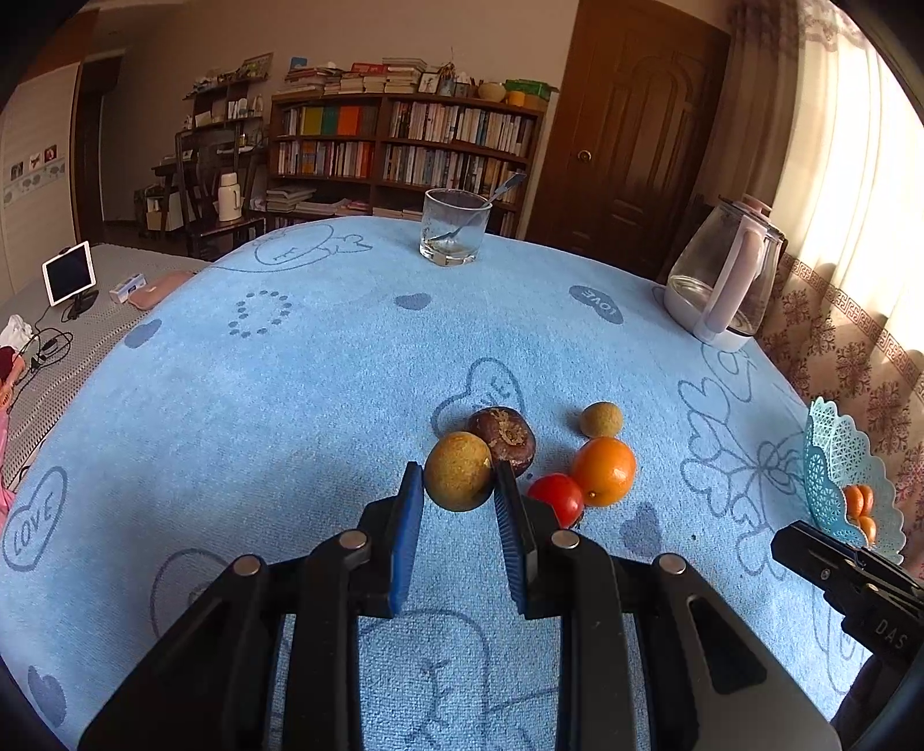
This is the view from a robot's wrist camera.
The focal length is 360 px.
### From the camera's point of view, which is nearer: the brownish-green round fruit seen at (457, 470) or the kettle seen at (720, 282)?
the brownish-green round fruit

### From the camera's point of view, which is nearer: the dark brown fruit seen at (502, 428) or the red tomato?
the red tomato

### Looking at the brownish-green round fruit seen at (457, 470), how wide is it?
0.022 meters

